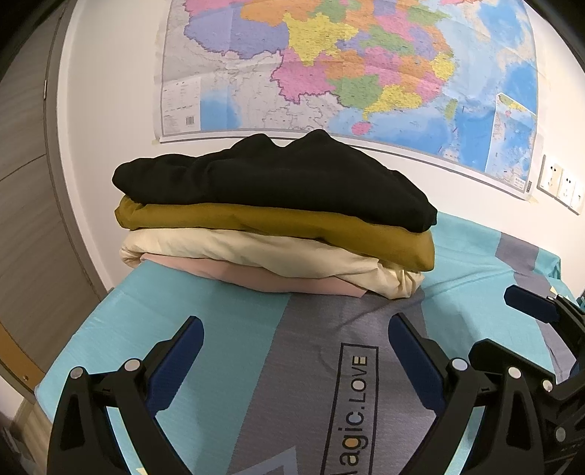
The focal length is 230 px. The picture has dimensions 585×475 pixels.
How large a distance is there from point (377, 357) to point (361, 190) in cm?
16.5

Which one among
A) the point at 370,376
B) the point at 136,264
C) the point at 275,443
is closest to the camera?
the point at 275,443

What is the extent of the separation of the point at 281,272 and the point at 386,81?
375 millimetres

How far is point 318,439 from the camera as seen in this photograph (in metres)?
0.122

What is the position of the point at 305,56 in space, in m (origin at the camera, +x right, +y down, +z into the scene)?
(0.023, -0.341, 0.328)

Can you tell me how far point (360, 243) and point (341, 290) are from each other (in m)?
0.061

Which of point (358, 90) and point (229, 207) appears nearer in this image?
point (229, 207)

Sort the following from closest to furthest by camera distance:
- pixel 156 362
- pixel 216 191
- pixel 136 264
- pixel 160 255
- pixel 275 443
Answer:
pixel 156 362 → pixel 275 443 → pixel 216 191 → pixel 160 255 → pixel 136 264

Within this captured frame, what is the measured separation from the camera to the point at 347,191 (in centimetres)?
21.4

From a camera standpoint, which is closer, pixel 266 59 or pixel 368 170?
pixel 368 170

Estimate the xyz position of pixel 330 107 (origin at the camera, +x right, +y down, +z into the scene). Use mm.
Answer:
(69, -242, 370)

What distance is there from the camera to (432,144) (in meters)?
0.342

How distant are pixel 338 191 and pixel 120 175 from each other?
0.323 metres

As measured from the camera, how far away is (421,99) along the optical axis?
308 millimetres

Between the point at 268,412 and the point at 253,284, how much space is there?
13.9 centimetres

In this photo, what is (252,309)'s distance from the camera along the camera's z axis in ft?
0.761

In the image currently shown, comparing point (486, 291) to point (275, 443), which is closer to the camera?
point (275, 443)

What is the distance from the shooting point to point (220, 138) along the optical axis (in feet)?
1.486

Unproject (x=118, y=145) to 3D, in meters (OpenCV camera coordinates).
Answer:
(-0.561, -0.307, 0.531)

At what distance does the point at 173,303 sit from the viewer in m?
0.226

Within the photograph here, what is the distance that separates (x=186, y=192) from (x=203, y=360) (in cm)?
18.0

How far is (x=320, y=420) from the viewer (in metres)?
0.136

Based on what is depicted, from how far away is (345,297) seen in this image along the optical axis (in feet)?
0.834
